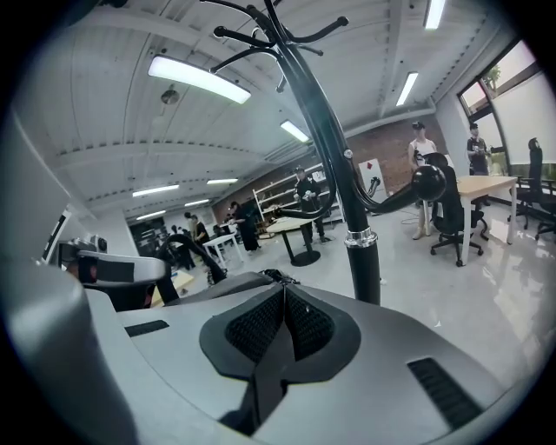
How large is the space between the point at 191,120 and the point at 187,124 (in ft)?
0.419

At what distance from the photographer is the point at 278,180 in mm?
4764

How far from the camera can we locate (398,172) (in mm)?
2851

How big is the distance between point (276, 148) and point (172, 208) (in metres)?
4.862

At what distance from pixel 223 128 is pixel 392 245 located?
3589mm

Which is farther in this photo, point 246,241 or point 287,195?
point 287,195

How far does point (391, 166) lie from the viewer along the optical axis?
291.7 centimetres

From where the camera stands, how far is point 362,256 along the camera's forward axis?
18.4cm

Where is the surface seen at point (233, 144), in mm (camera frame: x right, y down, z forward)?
(-1227, -1891, 2864)

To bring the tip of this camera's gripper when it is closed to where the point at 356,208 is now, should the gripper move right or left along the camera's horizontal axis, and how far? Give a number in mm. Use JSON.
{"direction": "right", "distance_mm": 113}

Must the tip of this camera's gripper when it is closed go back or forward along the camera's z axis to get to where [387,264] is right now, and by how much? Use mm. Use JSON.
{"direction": "forward", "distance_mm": 1189}

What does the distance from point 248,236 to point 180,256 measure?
264.6 centimetres

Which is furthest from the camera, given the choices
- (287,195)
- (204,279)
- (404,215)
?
(287,195)

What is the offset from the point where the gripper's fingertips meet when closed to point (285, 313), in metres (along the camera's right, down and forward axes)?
(0.009, 0.024, -0.010)

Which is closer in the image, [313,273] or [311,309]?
[311,309]

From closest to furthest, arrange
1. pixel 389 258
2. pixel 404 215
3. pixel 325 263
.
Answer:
1. pixel 389 258
2. pixel 325 263
3. pixel 404 215

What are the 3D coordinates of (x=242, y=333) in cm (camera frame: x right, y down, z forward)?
(-2.3, 6.5, 6.1)

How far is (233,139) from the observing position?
8.726ft

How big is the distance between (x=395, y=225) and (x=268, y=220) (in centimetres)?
400.9

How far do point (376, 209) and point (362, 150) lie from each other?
4316mm

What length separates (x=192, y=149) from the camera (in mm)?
2227

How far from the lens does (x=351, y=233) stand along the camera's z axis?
0.192m

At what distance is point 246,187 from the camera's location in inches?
210.73

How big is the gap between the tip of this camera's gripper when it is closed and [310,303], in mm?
41

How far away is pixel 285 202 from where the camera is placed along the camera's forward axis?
4673 mm

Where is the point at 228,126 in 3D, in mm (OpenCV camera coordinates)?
(-1081, -1867, 2148)

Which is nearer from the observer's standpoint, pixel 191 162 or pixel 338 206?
pixel 191 162
